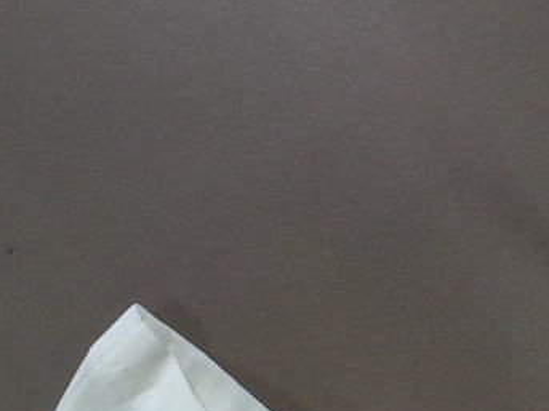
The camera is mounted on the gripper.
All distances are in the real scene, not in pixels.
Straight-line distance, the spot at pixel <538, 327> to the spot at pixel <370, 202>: 2.2in.
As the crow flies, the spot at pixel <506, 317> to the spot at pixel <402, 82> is 2.9in.
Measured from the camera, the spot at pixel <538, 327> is 8.2in away.
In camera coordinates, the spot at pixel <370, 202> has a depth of 8.6in.
